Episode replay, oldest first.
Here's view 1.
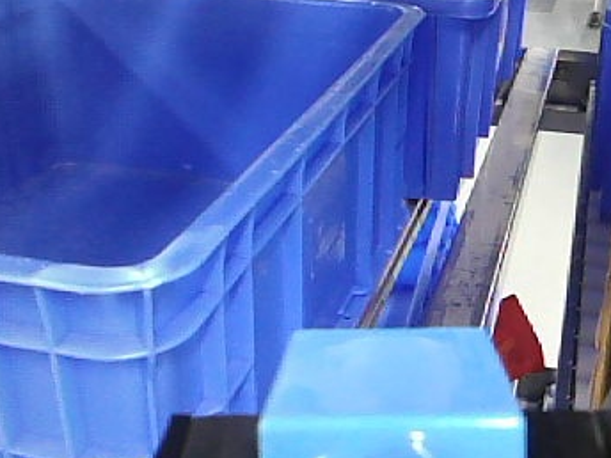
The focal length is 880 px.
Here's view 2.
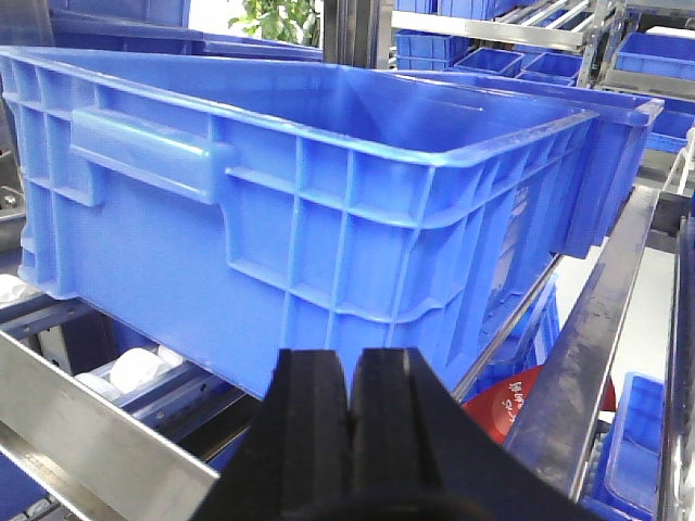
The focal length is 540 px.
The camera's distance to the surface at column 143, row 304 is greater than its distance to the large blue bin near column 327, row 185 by 4.0 in.
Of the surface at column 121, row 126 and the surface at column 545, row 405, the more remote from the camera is the surface at column 545, row 405.
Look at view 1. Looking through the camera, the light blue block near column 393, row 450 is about 3.5 in away.
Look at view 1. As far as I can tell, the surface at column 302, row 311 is 17.3 in from the camera.
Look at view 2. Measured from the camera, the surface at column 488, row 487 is 2.8 in away.
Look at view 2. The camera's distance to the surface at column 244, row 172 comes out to 9.6 in.
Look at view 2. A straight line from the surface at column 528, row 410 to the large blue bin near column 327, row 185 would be 7.1 in long.
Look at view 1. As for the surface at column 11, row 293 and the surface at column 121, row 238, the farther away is the surface at column 121, row 238.
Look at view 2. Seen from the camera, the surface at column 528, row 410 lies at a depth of 12.1 in.
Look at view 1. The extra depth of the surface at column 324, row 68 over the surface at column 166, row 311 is 14.3 in.
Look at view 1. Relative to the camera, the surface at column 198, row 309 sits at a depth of 12.3 in.
